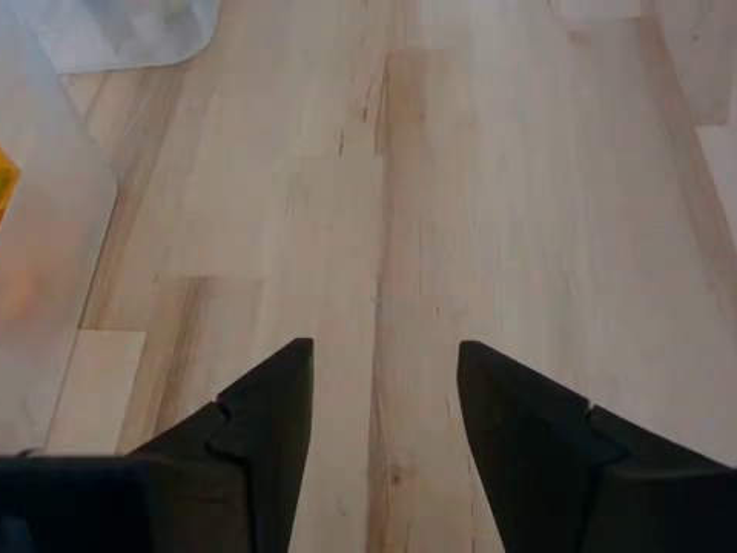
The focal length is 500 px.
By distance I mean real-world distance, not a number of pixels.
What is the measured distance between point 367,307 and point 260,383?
12.5 cm

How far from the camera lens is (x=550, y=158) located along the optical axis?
0.766 ft

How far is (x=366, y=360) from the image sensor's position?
0.640ft

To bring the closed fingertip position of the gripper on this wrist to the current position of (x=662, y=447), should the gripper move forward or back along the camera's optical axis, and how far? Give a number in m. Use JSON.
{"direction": "back", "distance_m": 0.046}

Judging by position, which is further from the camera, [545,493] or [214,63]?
[214,63]

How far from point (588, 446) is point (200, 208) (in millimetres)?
209

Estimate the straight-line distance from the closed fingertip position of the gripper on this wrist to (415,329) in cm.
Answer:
9.1

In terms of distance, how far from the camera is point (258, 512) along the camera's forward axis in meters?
0.064

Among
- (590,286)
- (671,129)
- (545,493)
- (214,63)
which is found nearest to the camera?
(545,493)

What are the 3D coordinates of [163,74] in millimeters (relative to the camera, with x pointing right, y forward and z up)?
(-118, 280, 116)

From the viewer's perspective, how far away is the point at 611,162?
230 millimetres

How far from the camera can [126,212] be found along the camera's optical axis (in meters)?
0.236

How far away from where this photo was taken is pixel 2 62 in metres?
0.207

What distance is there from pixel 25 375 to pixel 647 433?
21.7 centimetres

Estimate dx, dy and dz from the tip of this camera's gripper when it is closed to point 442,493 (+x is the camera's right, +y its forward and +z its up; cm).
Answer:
(2.0, 6.2, -5.5)

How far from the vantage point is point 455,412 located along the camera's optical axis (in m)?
0.184

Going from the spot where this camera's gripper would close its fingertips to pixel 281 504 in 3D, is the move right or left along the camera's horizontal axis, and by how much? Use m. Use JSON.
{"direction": "left", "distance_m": 0.020}

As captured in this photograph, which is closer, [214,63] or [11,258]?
[11,258]

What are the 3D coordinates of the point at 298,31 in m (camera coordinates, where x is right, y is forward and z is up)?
(-0.041, 0.288, 0.142)

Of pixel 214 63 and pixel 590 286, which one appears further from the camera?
pixel 214 63

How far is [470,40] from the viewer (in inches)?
10.73

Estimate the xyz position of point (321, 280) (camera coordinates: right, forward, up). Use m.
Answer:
(-0.020, 0.212, -0.002)

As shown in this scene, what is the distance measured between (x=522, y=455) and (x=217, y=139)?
0.226 meters

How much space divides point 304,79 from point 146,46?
105 millimetres

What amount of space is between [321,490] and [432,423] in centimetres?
4.6

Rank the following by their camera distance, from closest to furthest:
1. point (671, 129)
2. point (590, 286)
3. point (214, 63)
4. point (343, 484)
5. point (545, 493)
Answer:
point (545, 493) → point (343, 484) → point (590, 286) → point (671, 129) → point (214, 63)

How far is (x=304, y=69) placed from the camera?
10.71 inches
